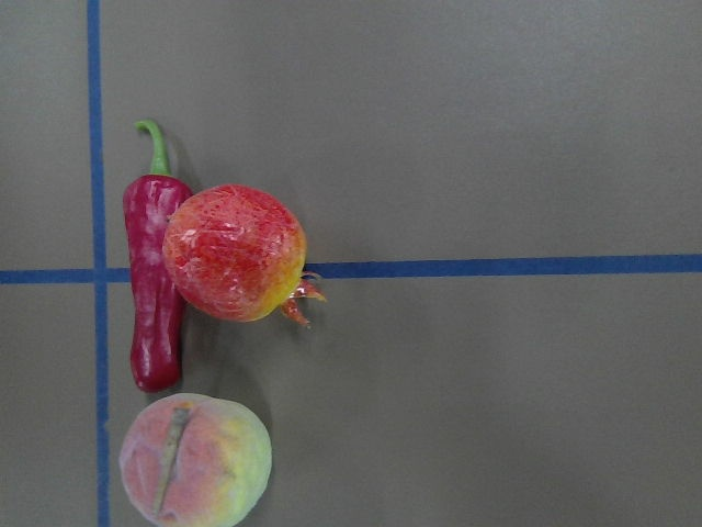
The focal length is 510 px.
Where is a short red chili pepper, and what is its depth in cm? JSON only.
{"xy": [151, 198], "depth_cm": 31.4}
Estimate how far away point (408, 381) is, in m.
0.309
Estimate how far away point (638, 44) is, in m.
0.285
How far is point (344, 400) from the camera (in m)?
0.317
